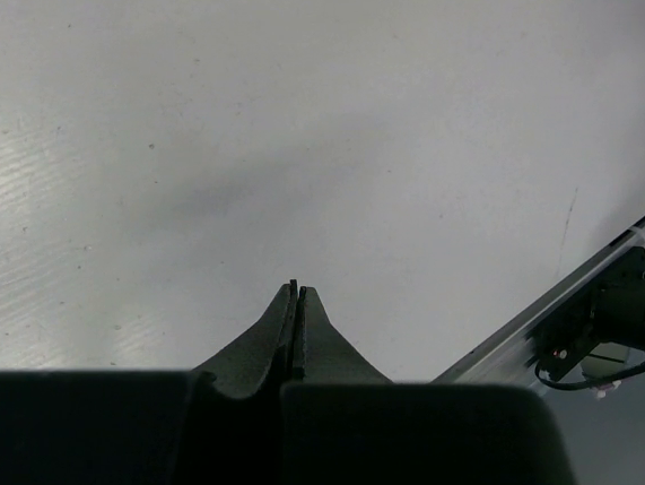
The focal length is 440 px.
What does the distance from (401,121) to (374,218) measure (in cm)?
8.5

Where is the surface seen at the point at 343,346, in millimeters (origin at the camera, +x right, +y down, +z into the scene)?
(4, 22, 92)

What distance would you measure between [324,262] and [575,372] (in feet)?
1.177

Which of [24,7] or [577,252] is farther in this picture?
[577,252]

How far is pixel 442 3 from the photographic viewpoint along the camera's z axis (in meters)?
0.377

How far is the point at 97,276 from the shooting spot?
27.5 cm

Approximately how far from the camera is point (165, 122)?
28.6 cm

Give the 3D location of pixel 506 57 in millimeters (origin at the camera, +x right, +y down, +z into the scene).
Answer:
(174, -175, 417)

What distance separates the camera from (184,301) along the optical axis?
0.989 feet

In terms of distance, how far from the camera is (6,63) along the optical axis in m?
0.245

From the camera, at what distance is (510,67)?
419mm

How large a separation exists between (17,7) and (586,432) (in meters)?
0.669

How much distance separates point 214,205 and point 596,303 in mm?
430

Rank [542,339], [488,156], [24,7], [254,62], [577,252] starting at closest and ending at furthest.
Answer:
[24,7], [254,62], [488,156], [542,339], [577,252]

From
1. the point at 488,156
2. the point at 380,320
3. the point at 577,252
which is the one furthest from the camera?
the point at 577,252

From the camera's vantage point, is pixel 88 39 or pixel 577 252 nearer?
pixel 88 39

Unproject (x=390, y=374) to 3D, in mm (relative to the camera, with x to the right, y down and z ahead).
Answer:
(59, 116, 388)

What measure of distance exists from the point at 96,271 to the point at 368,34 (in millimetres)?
265

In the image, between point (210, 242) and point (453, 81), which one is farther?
point (453, 81)

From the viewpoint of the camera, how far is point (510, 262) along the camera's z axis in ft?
1.457

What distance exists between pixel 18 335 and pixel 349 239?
9.14 inches

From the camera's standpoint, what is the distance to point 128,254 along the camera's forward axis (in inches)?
11.12

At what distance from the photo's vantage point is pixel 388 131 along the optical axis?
364 millimetres
